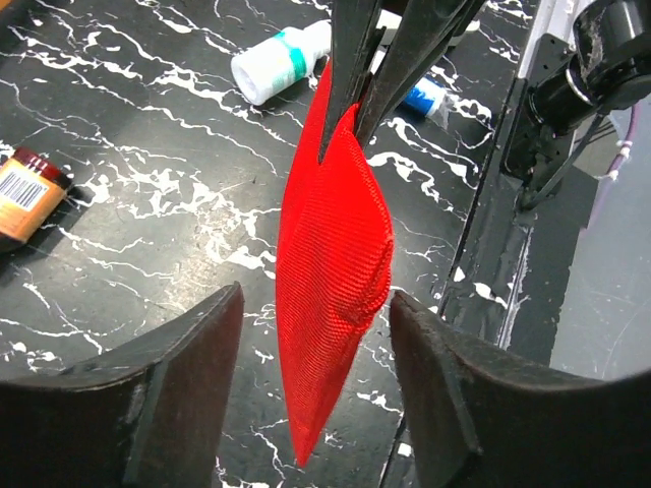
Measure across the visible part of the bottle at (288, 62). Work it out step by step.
Real size ≈ 4.1 cm
Edges: (274, 37), (297, 79)
Size in the image = √((297 − 274)² + (79 − 37)²) = 48 px
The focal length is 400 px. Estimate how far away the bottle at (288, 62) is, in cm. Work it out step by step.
Distance from the camera = focal length × real size / size in the image = 400 × 4.1 / 48 = 34.2 cm
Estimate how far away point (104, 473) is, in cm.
6.0
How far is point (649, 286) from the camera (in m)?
0.43
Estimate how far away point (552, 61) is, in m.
0.46
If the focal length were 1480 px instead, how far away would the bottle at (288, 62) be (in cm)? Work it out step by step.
Distance from the camera = focal length × real size / size in the image = 1480 × 4.1 / 48 = 126.4 cm
